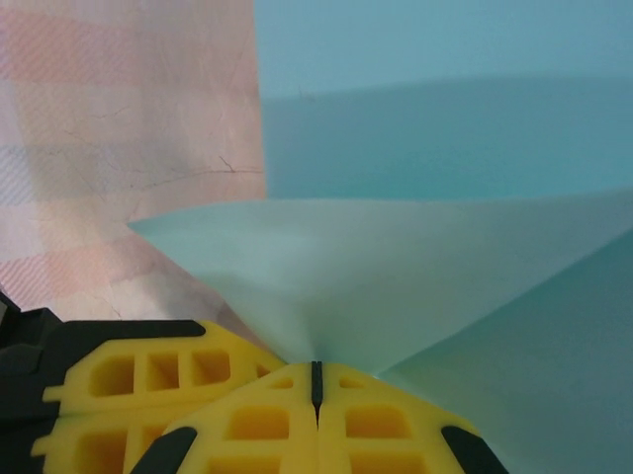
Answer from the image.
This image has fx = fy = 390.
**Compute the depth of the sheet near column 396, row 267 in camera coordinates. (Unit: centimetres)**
8.2 centimetres

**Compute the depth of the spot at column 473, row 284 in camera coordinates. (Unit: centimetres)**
7.4 centimetres

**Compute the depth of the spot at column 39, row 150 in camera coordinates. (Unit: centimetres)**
26.0 centimetres

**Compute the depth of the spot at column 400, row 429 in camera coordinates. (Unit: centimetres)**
6.9 centimetres

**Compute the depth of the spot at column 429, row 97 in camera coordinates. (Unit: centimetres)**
7.3 centimetres

